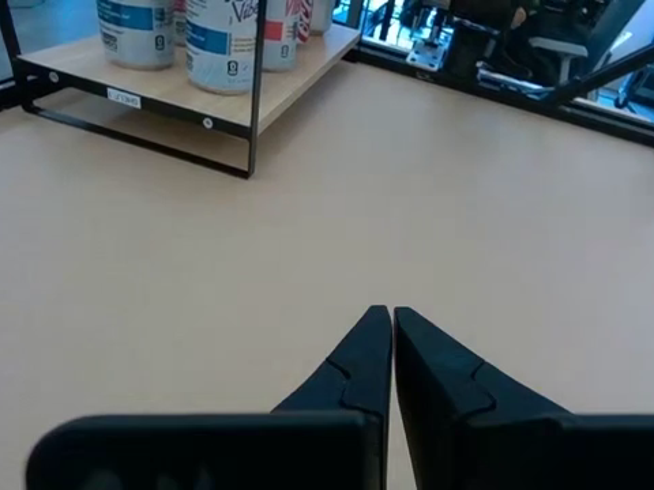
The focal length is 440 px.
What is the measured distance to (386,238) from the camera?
34.8cm

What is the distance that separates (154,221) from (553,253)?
12.73 inches

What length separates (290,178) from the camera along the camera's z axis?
0.395 m

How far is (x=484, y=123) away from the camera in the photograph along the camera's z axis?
0.604 m

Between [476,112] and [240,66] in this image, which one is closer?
[240,66]

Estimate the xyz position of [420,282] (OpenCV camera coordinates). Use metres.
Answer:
(0.067, 0.027, 0.314)

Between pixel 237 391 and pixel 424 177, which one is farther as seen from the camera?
pixel 424 177

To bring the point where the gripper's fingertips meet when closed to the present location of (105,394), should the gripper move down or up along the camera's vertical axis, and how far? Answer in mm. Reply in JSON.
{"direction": "down", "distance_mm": 51}

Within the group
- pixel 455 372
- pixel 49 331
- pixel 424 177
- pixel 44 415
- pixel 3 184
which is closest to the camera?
pixel 455 372

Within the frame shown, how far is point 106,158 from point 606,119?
69.5cm

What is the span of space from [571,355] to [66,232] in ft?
1.114

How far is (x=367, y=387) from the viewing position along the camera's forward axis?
65 mm

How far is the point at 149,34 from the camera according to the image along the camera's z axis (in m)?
0.372

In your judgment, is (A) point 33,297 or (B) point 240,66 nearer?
(A) point 33,297

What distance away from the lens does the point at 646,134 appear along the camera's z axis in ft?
2.115

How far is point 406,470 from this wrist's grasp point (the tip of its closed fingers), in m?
0.132

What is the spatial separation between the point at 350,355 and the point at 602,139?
28.52 inches

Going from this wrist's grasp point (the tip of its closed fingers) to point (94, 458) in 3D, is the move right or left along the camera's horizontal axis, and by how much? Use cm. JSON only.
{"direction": "left", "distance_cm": 3.5}

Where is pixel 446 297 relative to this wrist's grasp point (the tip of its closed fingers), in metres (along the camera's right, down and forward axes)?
(0.068, 0.017, 0.196)

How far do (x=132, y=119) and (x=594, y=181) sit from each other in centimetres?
51.3

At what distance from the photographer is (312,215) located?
357mm

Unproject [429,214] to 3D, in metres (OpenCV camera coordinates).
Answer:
(0.091, -0.027, 0.387)

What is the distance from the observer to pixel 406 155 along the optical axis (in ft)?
1.560

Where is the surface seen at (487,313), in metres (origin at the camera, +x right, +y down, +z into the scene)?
(0.111, 0.048, 0.299)

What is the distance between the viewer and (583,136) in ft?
2.095

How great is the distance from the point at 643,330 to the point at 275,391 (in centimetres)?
27.4

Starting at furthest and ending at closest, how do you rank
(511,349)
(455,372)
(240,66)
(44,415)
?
(240,66), (511,349), (44,415), (455,372)
